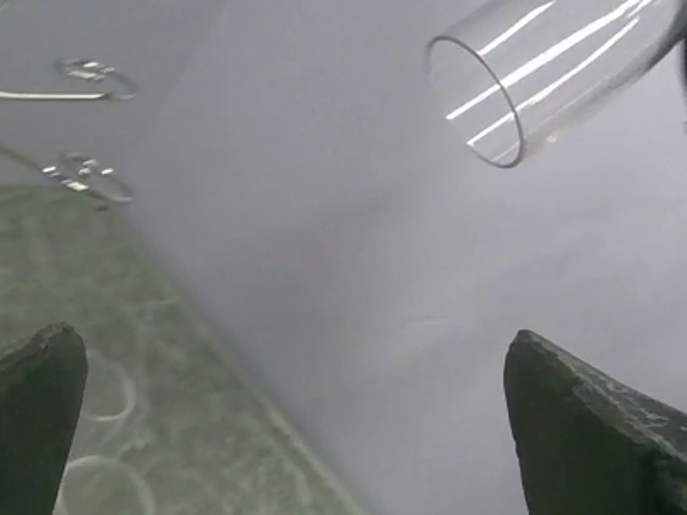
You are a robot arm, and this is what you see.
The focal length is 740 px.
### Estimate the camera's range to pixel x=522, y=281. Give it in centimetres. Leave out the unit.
76.4

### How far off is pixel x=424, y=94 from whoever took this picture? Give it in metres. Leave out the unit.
0.802

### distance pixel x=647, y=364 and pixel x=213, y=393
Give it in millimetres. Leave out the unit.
455

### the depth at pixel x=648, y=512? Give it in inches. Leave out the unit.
3.3

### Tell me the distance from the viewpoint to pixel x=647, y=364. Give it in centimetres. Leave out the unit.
71.1

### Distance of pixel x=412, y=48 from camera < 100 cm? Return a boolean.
True

